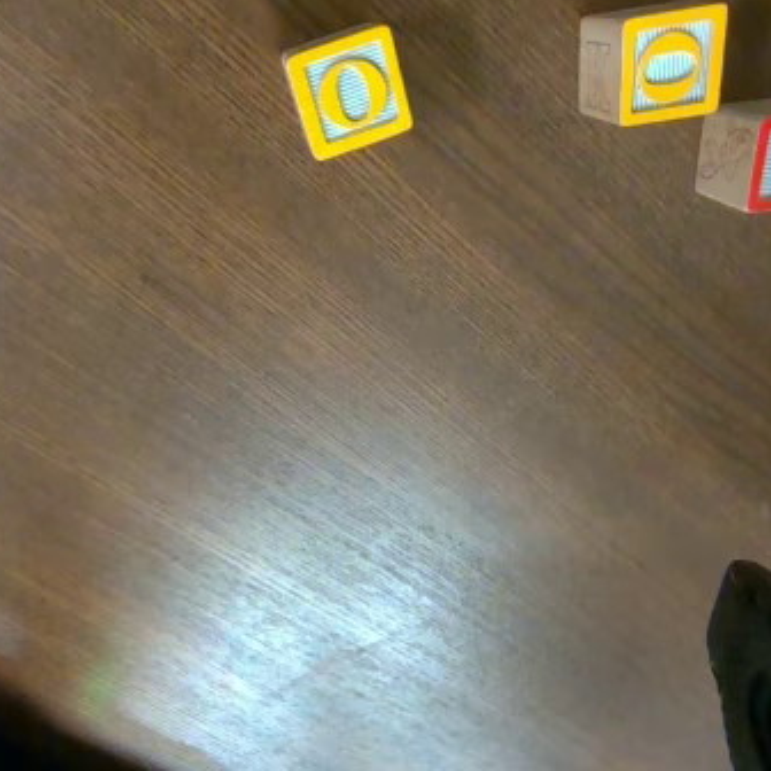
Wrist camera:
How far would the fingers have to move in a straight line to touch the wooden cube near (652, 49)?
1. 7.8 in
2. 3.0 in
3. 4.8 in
1
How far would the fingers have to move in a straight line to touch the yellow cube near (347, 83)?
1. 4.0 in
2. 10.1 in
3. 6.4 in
3
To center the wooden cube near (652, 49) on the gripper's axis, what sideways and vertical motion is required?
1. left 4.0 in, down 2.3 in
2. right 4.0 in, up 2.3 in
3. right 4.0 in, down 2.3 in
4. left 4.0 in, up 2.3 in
2
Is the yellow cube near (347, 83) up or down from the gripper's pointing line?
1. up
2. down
1
